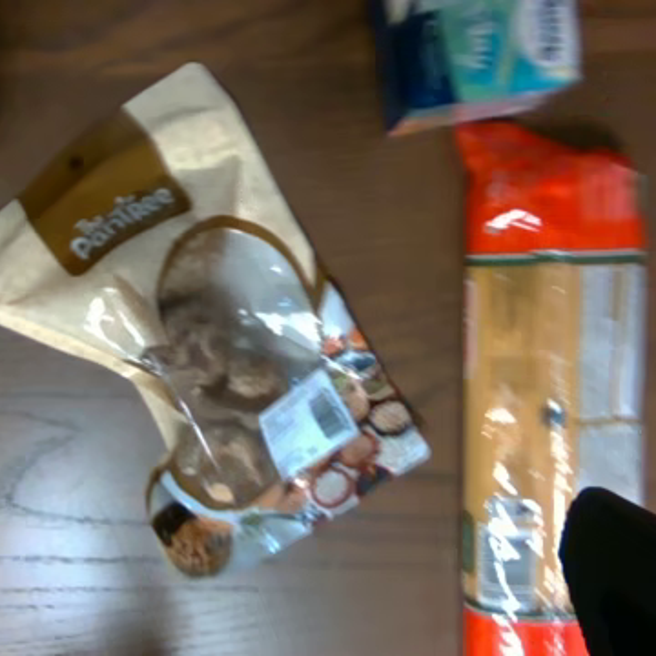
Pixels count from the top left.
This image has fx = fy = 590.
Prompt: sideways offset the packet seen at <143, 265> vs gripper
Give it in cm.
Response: Looks like 5.0 cm to the left.

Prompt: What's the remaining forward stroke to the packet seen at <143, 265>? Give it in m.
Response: About 0.179 m.

